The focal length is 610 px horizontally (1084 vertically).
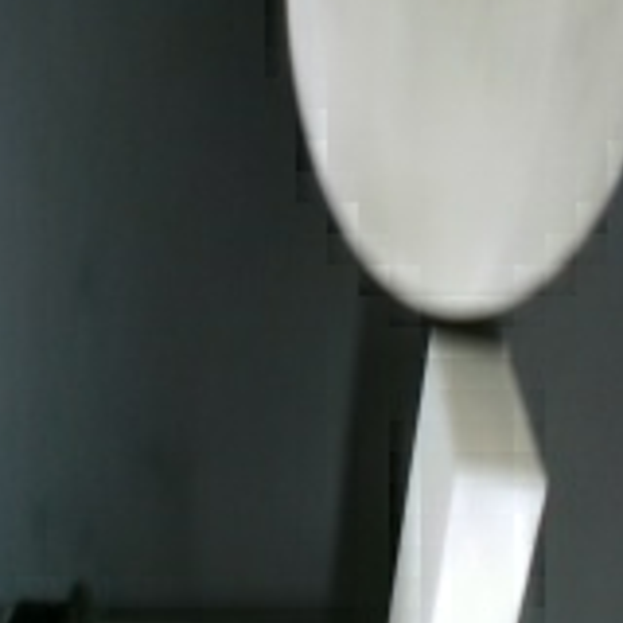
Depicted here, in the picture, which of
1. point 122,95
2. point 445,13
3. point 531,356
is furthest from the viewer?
point 531,356

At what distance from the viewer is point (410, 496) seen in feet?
0.539

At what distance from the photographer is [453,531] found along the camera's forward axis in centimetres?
13.4

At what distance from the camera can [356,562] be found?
17.6cm

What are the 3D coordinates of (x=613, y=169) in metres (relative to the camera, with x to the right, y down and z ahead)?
(0.047, -0.012, 0.094)

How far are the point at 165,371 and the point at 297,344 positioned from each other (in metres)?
0.034

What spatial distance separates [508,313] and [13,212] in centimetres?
12.0

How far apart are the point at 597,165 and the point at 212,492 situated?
0.363 feet

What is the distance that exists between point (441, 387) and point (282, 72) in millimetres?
56

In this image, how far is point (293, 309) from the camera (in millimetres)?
154

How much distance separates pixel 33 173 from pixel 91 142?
0.014m

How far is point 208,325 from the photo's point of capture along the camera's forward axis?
0.154 m

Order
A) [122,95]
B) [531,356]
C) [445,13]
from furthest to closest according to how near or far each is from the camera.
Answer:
[531,356]
[122,95]
[445,13]

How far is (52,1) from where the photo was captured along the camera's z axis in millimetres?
132

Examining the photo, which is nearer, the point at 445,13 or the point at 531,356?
the point at 445,13

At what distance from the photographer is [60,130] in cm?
14.0

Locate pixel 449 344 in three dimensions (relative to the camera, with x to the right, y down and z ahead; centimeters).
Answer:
(3.5, 0.5, 15.6)

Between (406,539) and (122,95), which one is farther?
(406,539)

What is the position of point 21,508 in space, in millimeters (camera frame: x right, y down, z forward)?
(-77, 30, 167)

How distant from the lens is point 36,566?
0.566ft

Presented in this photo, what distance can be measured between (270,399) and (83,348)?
0.047 metres

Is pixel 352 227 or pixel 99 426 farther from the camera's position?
pixel 99 426

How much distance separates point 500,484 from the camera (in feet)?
0.426
